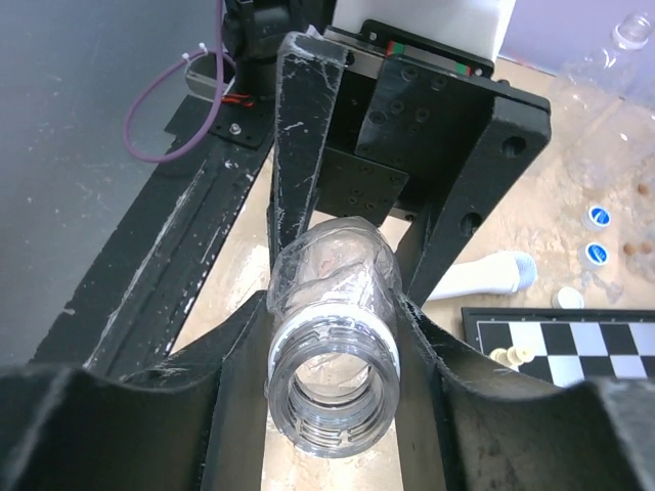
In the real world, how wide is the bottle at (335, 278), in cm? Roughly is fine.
Maybe 3 cm.
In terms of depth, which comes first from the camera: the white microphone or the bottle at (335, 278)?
It looks like the bottle is nearer.
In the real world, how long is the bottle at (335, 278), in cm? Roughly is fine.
Estimated 8 cm.
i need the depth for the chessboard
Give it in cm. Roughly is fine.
That's 42 cm.
